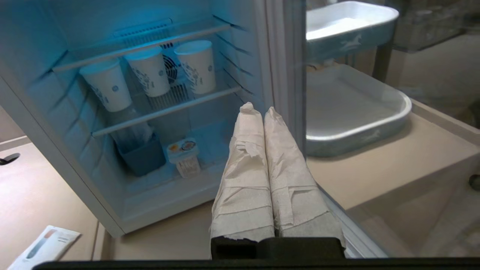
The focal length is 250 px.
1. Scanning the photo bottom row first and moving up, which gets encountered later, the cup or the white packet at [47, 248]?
the cup
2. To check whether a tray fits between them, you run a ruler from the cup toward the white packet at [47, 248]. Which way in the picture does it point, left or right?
left
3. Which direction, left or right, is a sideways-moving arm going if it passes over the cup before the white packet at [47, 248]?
left
